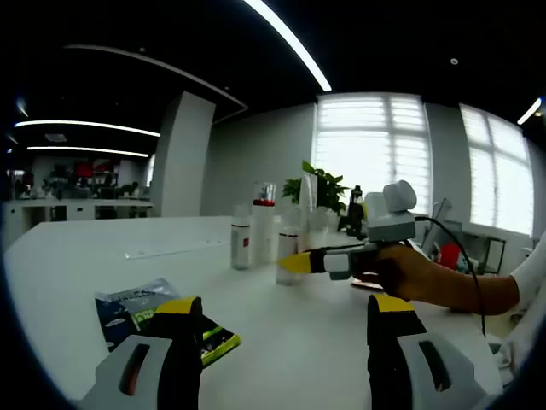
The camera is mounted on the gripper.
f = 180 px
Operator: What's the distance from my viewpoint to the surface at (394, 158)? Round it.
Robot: ~6 ft
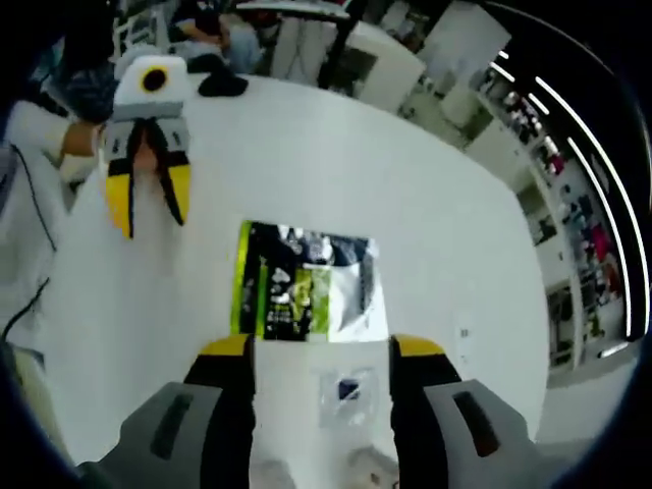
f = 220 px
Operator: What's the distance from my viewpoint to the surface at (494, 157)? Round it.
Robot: ~5 ft
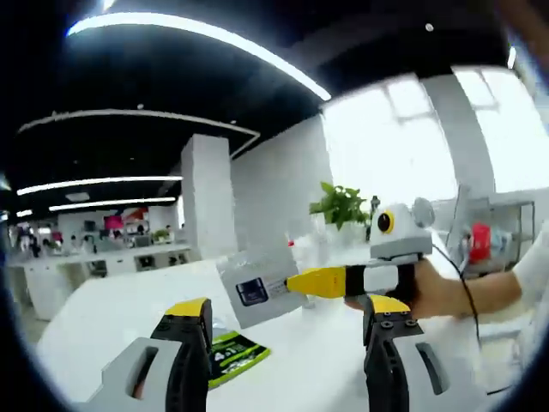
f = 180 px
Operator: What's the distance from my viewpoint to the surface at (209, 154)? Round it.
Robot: ~9 ft
